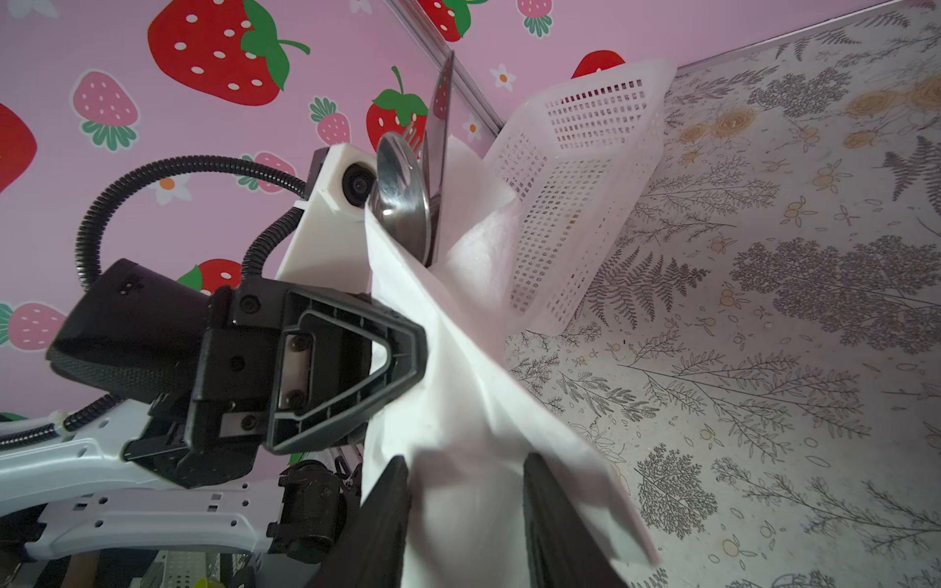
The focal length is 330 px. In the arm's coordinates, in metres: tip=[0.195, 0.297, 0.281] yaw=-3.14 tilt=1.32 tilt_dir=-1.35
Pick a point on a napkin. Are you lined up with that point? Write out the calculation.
Napkin: at (465, 425)
Spot straight below the gripper: (461, 474)
Gap right in the image ≈ 0.009 m
Gap up in the image ≈ 0.008 m
Image right, in the arm's axes = (cos(yaw), sin(yaw)) = (cos(-3.14), sin(-3.14)) = (-1.000, -0.002)
Image up, in the arm's axes = (-sin(yaw), cos(yaw)) = (0.002, -1.000)
Move = gap right × image right + gap up × image up = 0.009 × (-1.000, -0.002) + 0.008 × (0.002, -1.000) = (-0.009, -0.008) m
Target = tip + move = (0.195, 0.297) + (-0.009, -0.008) = (0.186, 0.289) m
Distance to move = √((-0.009)² + (-0.008)²) = 0.012 m
Lined up (within 0.02 m)? 0.012 < 0.02, so yes
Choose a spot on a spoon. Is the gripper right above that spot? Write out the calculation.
Spoon: at (397, 201)
Spot straight below the gripper: (461, 474)
Gap right in the image ≈ 0.008 m (as if seen from straight overhead; perspective puts the point's pixel left of the landing spot)
Gap up in the image ≈ 0.072 m
Image right, in the arm's axes = (cos(yaw), sin(yaw)) = (cos(-3.14), sin(-3.14)) = (-1.000, -0.002)
Image up, in the arm's axes = (-sin(yaw), cos(yaw)) = (0.002, -1.000)
Move = gap right × image right + gap up × image up = 0.008 × (-1.000, -0.002) + 0.072 × (0.002, -1.000) = (-0.008, -0.072) m
Target = tip + move = (0.195, 0.297) + (-0.008, -0.072) = (0.187, 0.225) m
Distance to move = √((-0.008)² + (-0.072)²) = 0.072 m
Lined up (within 0.02 m)? 0.072 ≥ 0.02, so no
